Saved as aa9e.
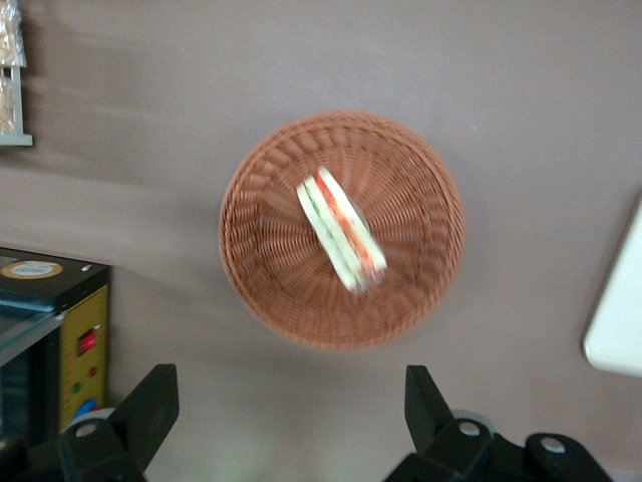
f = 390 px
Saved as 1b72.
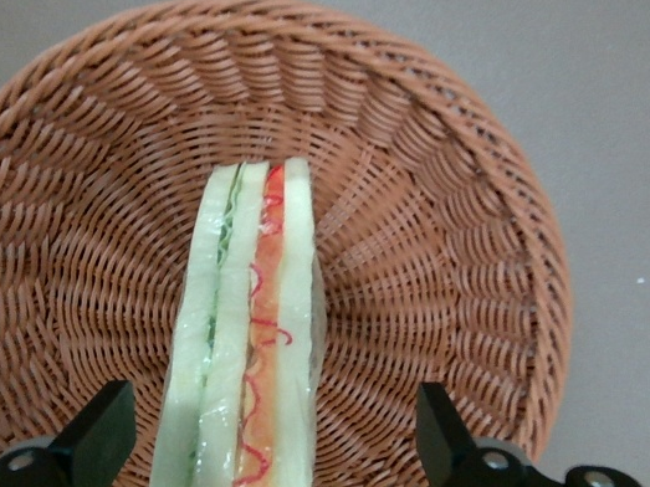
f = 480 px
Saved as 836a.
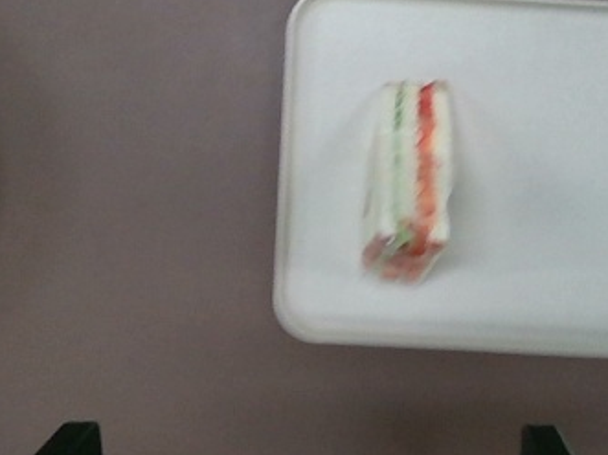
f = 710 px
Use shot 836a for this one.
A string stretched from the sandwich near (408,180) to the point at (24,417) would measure 357 millimeters.
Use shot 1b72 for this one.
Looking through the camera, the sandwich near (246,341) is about 166 millimeters away.
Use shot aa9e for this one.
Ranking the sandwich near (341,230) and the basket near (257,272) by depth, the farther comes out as the basket.
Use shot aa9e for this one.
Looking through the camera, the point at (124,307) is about 545 millimeters away.
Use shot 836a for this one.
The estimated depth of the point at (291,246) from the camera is 543 millimeters.
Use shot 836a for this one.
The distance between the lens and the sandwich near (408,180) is 455 millimeters.
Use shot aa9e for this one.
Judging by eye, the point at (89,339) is 497 millimeters from the camera.
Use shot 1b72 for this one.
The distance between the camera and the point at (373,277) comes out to 249 millimeters.
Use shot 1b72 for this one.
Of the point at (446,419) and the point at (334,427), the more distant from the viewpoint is the point at (334,427).
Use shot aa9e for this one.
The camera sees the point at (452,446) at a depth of 97 millimeters.
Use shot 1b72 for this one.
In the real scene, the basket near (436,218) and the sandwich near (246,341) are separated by 125 millimeters, point to point.
